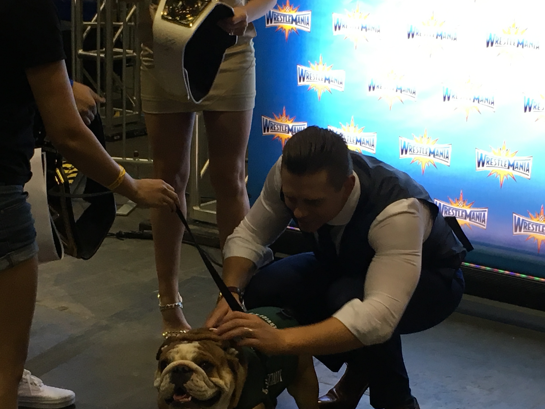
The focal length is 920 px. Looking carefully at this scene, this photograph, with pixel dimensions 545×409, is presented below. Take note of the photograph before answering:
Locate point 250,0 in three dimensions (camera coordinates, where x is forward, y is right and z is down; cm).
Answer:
(314, -7, -69)

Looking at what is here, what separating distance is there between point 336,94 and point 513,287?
46.4 inches

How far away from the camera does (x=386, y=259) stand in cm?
234

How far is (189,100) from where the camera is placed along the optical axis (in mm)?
2957

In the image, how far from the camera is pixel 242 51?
318 cm

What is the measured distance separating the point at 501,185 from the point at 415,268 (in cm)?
162

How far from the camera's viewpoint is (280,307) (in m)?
2.59

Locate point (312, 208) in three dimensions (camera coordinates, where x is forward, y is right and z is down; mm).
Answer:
(2304, 99, 11)

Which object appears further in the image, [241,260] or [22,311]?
[241,260]

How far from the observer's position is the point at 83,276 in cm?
412

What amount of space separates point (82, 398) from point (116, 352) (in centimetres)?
37

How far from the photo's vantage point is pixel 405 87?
13.1ft

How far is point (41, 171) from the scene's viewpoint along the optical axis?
2.32 meters

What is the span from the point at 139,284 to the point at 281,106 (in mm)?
1080

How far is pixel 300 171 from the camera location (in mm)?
2251

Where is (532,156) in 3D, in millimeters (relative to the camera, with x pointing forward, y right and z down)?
(3738, 1049, -195)

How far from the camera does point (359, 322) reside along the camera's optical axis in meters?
2.23

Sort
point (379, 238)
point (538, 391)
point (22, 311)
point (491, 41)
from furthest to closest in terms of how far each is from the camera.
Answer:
point (491, 41) → point (538, 391) → point (379, 238) → point (22, 311)

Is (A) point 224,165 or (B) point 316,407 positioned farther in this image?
(A) point 224,165

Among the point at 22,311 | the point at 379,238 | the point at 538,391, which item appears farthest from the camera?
the point at 538,391

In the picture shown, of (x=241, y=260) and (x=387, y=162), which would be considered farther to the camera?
(x=387, y=162)

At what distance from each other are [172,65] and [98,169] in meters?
0.78

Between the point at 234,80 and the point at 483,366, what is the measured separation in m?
1.35
